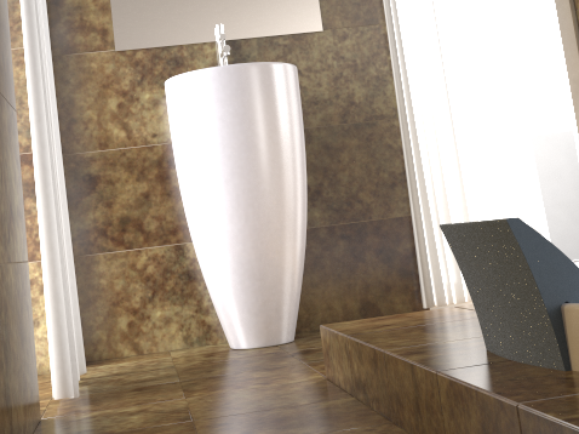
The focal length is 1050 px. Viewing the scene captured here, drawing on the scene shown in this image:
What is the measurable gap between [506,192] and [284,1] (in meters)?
1.08

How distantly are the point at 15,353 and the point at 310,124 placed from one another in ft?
6.33

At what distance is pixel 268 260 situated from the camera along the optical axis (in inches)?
134

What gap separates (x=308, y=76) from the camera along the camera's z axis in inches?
151

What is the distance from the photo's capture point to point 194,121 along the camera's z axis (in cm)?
338

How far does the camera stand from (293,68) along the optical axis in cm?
349

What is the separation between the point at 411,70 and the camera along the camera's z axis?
3.85 m

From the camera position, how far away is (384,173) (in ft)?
12.7

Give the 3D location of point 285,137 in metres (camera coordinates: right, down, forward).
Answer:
(-0.01, -0.26, 3.41)

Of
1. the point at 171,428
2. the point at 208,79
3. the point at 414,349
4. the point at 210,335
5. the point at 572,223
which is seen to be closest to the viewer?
the point at 414,349

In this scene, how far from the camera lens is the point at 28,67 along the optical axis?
8.67ft

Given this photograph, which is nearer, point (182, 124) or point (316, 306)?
point (182, 124)

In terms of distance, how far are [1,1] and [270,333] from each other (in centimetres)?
150

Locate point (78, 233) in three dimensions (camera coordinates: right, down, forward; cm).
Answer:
(-74, 5, 369)

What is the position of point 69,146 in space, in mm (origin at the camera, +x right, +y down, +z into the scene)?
(-779, -250, 3698)

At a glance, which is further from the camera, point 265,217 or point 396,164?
point 396,164

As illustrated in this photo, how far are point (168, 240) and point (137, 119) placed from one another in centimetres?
44

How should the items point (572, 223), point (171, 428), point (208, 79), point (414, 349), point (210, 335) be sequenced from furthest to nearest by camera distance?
point (572, 223), point (210, 335), point (208, 79), point (171, 428), point (414, 349)

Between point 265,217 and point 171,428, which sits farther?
point 265,217

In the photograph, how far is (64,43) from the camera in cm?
371

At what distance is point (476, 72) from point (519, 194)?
48cm

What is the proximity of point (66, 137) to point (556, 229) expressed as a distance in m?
3.85

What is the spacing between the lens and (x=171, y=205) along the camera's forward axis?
3744mm
